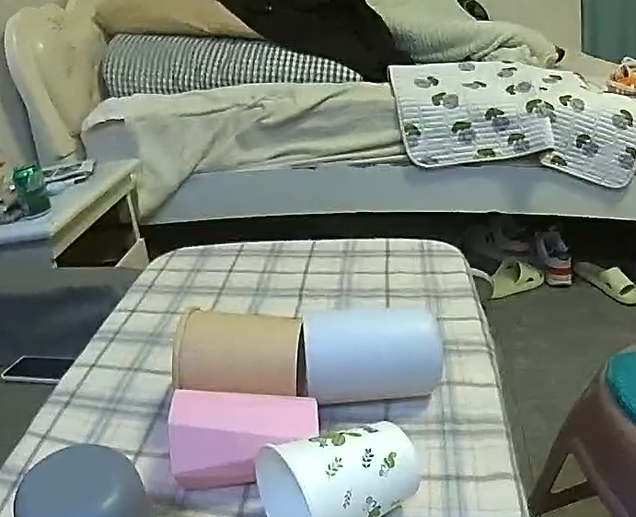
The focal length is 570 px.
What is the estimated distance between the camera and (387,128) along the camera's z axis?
147.4 cm

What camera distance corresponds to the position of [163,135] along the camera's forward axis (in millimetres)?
1519

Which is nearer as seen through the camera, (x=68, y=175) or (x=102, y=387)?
(x=102, y=387)

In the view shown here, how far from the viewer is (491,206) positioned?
4.882 feet

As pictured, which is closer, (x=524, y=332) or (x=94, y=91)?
(x=524, y=332)

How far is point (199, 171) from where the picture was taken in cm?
153.5

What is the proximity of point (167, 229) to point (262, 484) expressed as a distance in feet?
4.74

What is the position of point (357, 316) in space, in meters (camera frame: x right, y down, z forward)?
(0.029, 0.043, 0.421)

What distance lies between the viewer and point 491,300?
157.9 centimetres

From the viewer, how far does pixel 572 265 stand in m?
1.69

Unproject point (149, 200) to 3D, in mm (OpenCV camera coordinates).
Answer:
(-466, -174, 1548)

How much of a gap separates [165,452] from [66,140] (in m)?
1.41

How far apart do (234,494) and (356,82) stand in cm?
135.9

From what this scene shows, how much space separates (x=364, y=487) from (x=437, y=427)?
0.411 ft

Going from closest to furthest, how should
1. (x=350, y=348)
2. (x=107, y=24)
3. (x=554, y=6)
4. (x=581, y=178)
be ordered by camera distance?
(x=350, y=348) < (x=581, y=178) < (x=107, y=24) < (x=554, y=6)

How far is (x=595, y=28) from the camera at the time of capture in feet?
8.53

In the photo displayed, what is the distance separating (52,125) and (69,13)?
1.494 ft

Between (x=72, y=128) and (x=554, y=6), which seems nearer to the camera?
(x=72, y=128)

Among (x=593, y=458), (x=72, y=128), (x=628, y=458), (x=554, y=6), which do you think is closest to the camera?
(x=628, y=458)

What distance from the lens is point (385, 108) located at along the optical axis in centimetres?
146.0

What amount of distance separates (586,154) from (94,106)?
1430 mm

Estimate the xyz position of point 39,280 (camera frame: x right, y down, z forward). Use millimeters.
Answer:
(-466, 21, 877)

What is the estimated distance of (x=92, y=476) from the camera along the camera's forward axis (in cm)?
24.2
